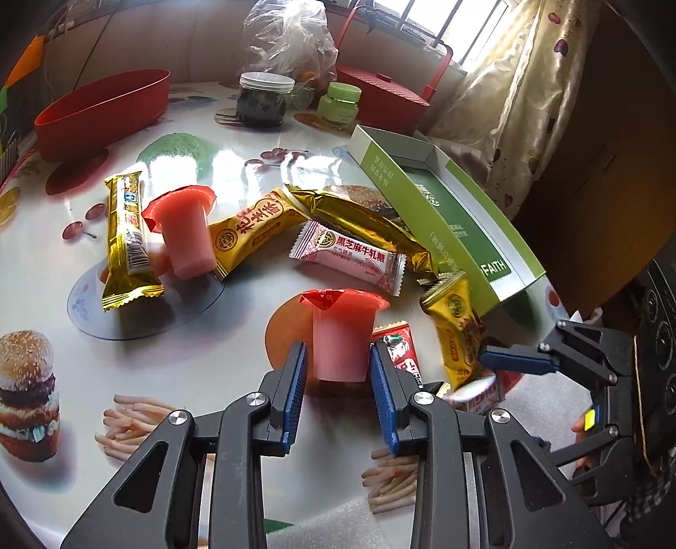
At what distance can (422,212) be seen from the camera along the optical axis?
21.3 cm

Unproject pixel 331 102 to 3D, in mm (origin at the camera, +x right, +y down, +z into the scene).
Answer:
(-6, -259, 307)

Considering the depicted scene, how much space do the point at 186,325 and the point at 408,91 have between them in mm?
565

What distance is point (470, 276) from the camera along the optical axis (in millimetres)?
182

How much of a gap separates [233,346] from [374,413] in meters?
0.085

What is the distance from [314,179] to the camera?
0.757ft

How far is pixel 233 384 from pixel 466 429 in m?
0.105

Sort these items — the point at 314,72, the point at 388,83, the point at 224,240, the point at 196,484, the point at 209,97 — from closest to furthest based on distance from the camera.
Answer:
the point at 196,484, the point at 224,240, the point at 209,97, the point at 314,72, the point at 388,83

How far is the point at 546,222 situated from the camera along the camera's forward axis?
2.407 ft

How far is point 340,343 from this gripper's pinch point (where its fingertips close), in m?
0.013

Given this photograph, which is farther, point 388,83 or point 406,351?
point 388,83

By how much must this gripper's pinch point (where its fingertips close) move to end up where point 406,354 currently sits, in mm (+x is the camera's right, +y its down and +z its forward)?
(40, 5, 8)

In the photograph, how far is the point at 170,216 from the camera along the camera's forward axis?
0.118 m

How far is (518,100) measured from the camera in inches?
18.05

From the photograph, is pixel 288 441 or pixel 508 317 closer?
pixel 288 441

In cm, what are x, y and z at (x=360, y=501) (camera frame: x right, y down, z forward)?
(1.3, 11.1, 9.8)

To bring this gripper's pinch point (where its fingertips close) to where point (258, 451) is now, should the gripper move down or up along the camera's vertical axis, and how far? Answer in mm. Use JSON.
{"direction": "down", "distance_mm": 17}

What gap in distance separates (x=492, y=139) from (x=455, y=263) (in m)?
0.681

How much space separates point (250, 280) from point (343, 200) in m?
0.089

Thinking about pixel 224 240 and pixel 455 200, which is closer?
pixel 224 240

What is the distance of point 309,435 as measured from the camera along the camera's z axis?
0.372 ft

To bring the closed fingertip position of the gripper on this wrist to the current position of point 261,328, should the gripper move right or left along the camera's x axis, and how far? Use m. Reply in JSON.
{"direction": "left", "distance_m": 0.040}

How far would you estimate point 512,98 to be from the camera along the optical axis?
0.465 m

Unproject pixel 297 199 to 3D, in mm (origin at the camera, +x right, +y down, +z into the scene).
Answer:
(-29, -63, 186)

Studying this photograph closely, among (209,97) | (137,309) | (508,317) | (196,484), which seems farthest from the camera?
(209,97)

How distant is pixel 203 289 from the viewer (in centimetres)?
13.6

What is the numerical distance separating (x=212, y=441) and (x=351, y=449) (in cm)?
7.7
